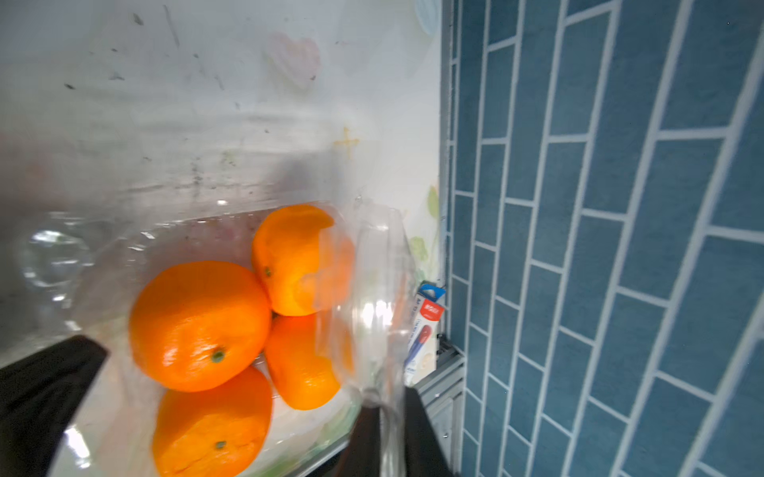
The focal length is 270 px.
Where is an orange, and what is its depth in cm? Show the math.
Location: (200, 317)
Edges: (187, 263), (213, 387)
Span in pixels = √((213 − 187)² + (387 − 263)²) = 127 px
Actual span ≈ 7.3 cm
Depth = focal length × actual span / span in pixels = 270 × 7.3 / 127 = 15.5 cm
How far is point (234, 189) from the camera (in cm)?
20.2
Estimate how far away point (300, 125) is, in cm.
21.9
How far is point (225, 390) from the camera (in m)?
0.184
